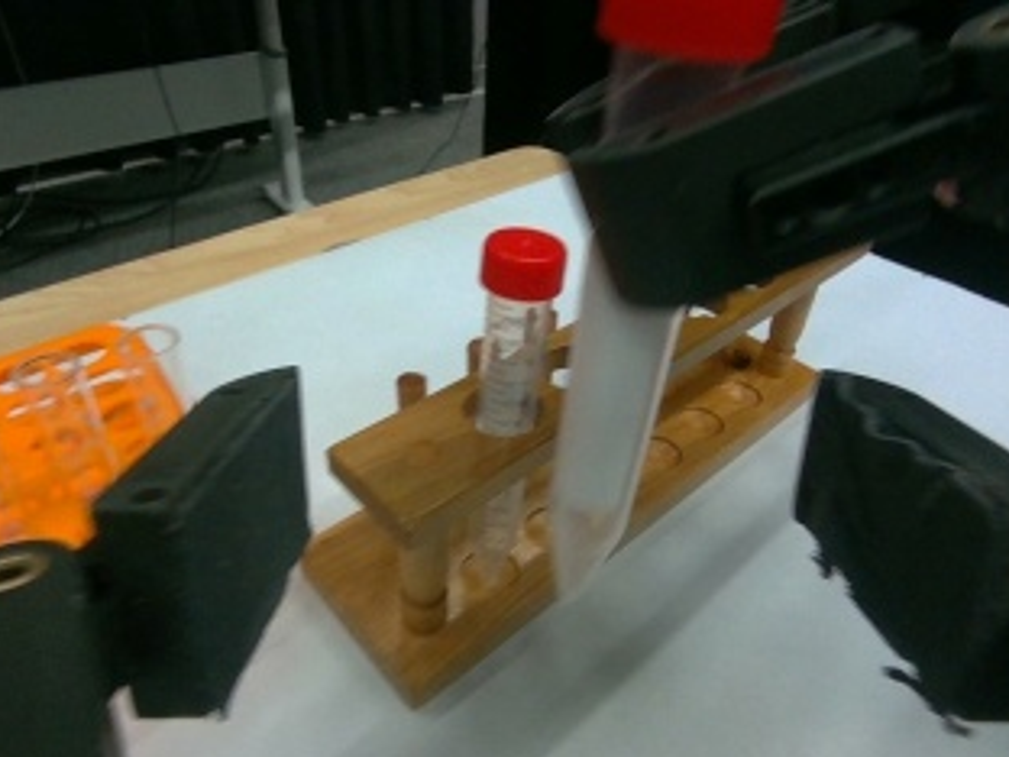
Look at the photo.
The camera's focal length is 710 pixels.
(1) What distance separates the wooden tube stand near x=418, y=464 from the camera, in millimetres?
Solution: 176 mm
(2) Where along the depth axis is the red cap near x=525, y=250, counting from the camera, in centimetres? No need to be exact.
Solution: 17 cm
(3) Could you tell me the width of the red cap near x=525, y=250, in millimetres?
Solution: 19 mm
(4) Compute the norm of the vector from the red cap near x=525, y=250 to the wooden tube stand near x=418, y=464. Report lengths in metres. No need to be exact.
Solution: 0.06 m
